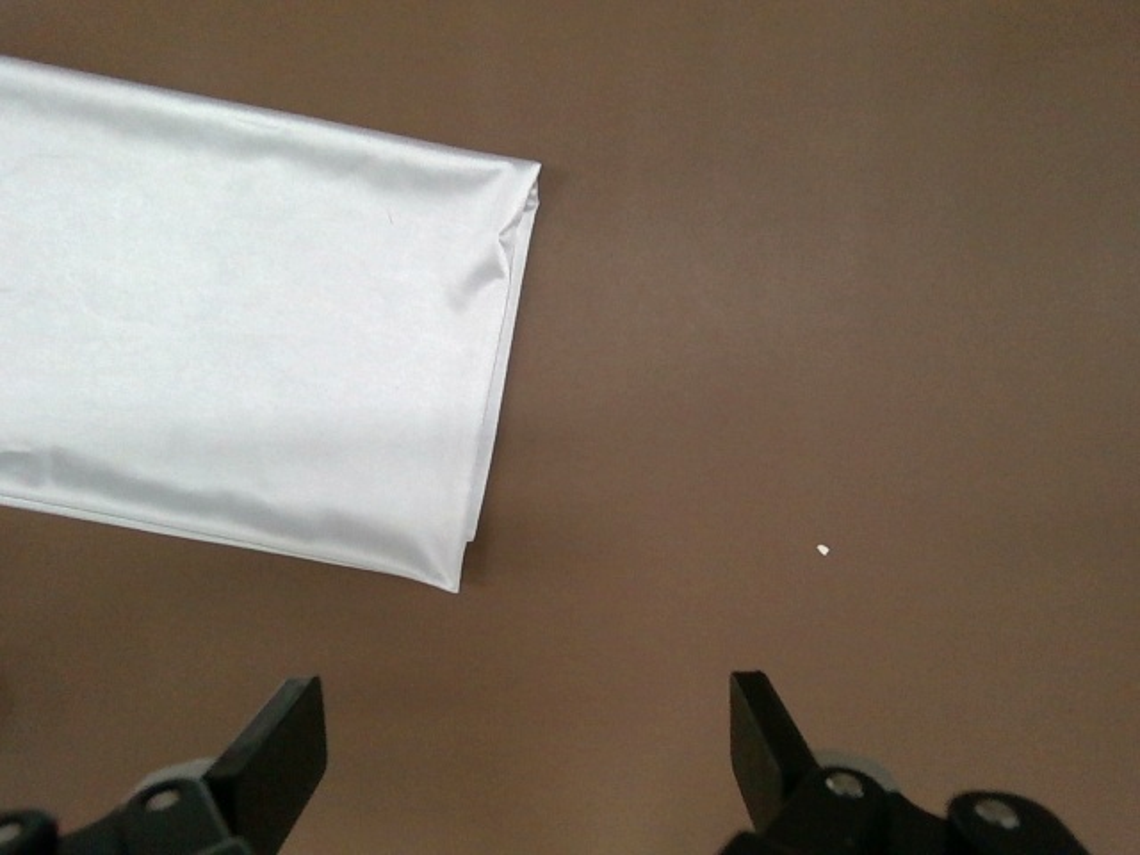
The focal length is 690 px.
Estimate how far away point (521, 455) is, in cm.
56.7
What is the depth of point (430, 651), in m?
0.58
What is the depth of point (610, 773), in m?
0.60
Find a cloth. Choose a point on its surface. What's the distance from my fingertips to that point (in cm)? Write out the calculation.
Where the fingertips would meet: pixel (528, 681), depth ~ 16.4 cm
Cloth: pixel (259, 303), depth ~ 54.8 cm
Ahead = object depth - fingertip depth = 54.8 - 16.4 = 38.4 cm
Right of the fingertips ~ -24.1 cm
Down from the fingertips ~ -16.1 cm
Total distance = sqrt(ahead**2 + right**2 + down**2) = sqrt(38.4**2 + (-24.1)**2 + (-16.1)**2) = 48.1 cm
